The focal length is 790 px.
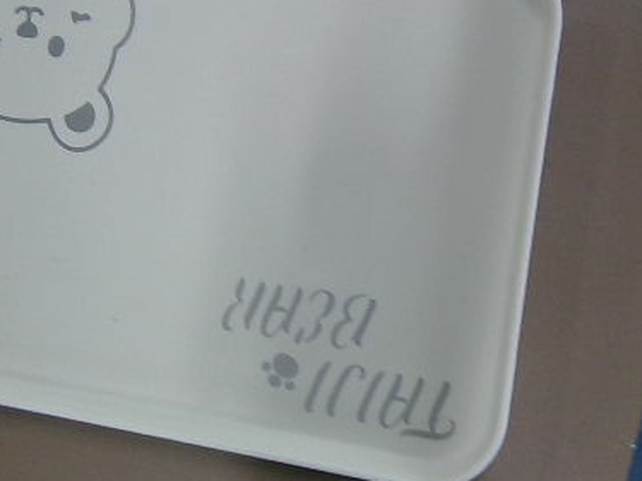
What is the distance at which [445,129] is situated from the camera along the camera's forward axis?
0.328 m

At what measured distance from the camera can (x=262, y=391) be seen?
1.132 ft

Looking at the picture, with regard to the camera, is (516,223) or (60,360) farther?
(60,360)

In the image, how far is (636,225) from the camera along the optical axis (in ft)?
1.031

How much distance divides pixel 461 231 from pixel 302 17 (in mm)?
114

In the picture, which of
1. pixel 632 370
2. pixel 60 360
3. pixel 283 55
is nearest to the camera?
pixel 632 370

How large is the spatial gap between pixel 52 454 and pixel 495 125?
0.811ft

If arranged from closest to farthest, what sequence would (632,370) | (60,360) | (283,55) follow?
(632,370), (283,55), (60,360)

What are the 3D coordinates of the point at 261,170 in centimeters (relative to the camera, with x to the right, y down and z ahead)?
(-2.6, -3.1, 34.4)

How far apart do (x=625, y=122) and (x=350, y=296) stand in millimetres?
132

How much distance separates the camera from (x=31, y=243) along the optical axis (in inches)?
14.39

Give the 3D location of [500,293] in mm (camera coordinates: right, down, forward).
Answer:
(74, 22, 324)

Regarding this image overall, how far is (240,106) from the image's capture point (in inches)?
13.60

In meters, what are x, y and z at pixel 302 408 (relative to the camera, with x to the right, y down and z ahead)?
(-0.008, 0.072, 0.342)

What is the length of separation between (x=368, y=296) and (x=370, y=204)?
1.54 inches

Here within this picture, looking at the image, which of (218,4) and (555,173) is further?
(218,4)

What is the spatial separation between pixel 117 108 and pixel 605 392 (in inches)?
9.51

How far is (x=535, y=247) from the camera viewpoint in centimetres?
32.2

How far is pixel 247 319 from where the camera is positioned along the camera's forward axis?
0.346 m

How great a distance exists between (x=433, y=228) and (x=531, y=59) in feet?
0.259

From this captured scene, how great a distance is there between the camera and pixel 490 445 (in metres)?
0.320

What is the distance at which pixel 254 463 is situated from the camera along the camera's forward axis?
347mm

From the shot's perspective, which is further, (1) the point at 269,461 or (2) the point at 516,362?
(1) the point at 269,461
